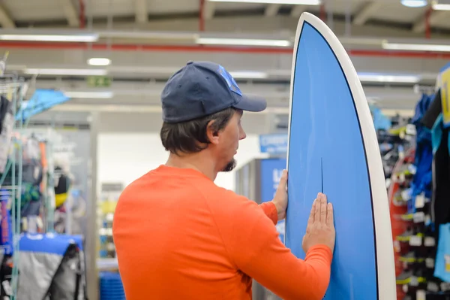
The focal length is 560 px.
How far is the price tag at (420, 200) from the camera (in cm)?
468.0
